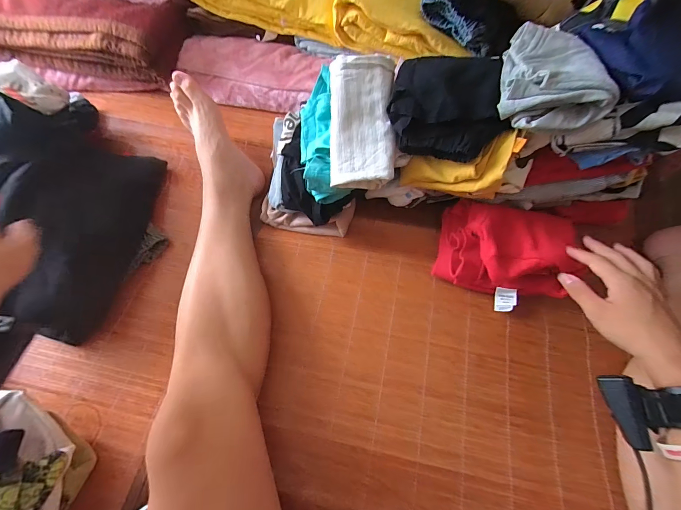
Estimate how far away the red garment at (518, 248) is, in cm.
50.4
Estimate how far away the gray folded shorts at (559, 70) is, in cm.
38.8
